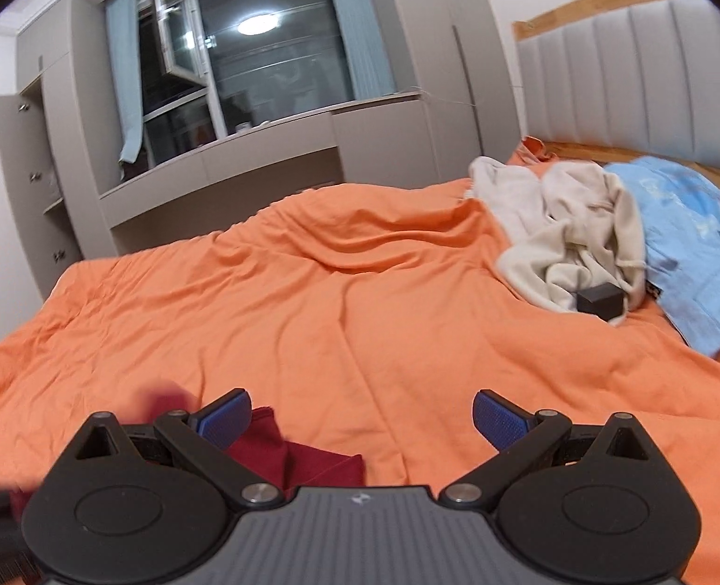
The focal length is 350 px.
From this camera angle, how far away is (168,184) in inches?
61.91

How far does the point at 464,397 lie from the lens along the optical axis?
317mm

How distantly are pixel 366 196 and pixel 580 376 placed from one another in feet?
2.028

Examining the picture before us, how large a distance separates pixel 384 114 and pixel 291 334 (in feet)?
4.672

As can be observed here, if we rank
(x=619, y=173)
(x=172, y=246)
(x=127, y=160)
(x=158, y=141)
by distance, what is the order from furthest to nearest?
(x=158, y=141) > (x=127, y=160) > (x=172, y=246) > (x=619, y=173)

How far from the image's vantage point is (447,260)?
0.628 m

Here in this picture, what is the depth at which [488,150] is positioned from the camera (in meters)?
1.669

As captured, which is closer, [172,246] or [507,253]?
[507,253]

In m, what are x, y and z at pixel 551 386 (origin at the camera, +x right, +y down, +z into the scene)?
(0.189, 0.091, 0.296)

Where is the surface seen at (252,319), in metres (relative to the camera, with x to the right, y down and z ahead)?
(-0.197, 0.047, 0.613)

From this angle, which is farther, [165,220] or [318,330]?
[165,220]

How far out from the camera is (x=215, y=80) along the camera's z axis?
2032 millimetres

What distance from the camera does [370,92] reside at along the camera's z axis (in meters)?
1.890

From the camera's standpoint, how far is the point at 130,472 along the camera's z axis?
5.1cm

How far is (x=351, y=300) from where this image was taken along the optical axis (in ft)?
1.829

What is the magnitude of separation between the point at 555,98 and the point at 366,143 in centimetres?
94.3

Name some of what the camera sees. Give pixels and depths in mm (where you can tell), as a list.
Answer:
- small black box (599, 302): 380 mm
- grey headboard (615, 77): 632 mm
- red garment (293, 461): 307 mm
- light blue garment (685, 237)

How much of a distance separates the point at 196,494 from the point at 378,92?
7.354 ft
